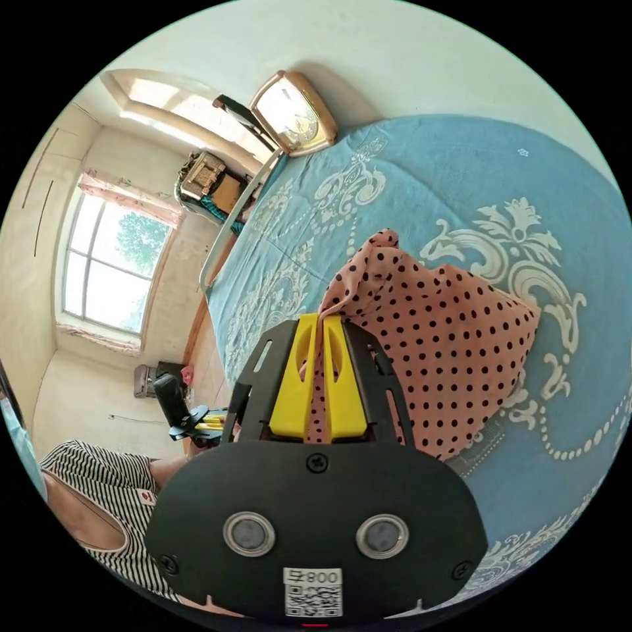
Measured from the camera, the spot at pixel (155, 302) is 262.3 centimeters away.
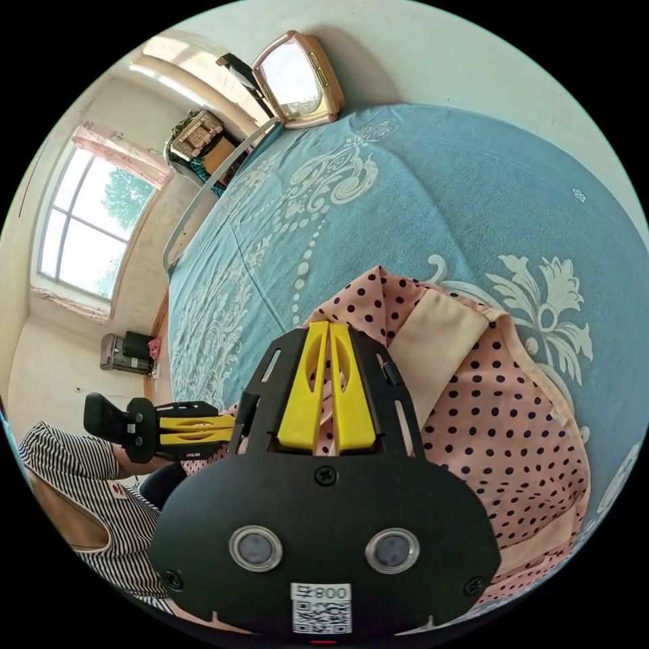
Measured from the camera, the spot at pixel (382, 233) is 21.7 centimeters away.
